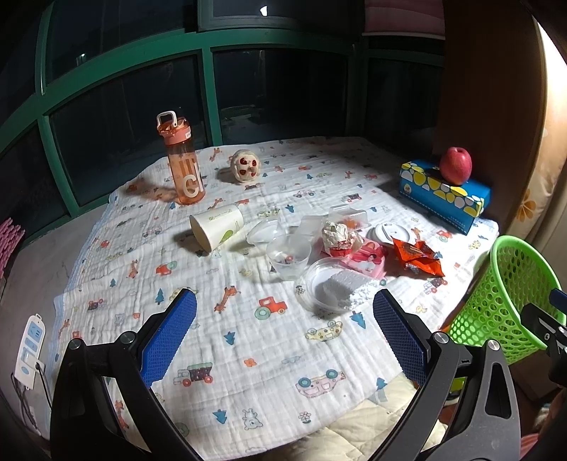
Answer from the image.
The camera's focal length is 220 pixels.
Between the patterned cloth at (248,355) and the spot at pixel (259,283), the greater distance from the camera belongs to the spot at pixel (259,283).
The distance from the camera to the white foam chunk at (349,287) is 0.25 m.
The estimated depth of the spot at pixel (271,340) from the camera is 0.25 m.
When the spot at pixel (225,265) and the spot at pixel (206,361) are compared by distance to the camera, the closer is the spot at pixel (206,361).
Relative to the camera, the spot at pixel (116,123) sits at a depth of 0.48 m.
The distance between the lens and the spot at pixel (152,224) is 0.45 m.
The range from the camera to the spot at pixel (194,242) is 0.40 m.
The segment joining the white foam chunk at (349,287) and the spot at pixel (206,361) has a length of 0.20 m.
